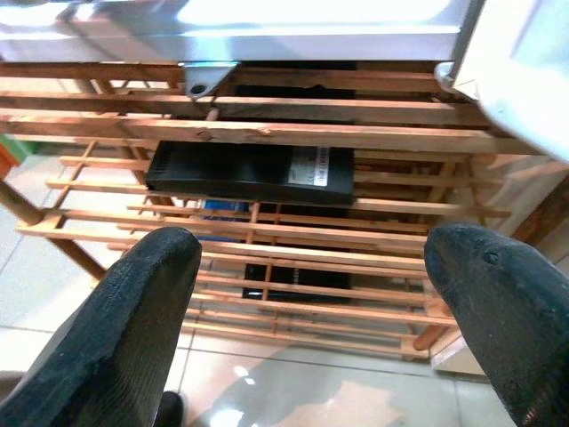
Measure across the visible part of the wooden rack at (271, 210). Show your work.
Real span ≈ 60.2 cm
Opposite edges: (12, 210), (508, 210)
Span in the image = 508 − 12 = 496 px
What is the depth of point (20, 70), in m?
0.33
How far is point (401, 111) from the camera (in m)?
0.26
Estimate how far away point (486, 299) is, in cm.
7.6
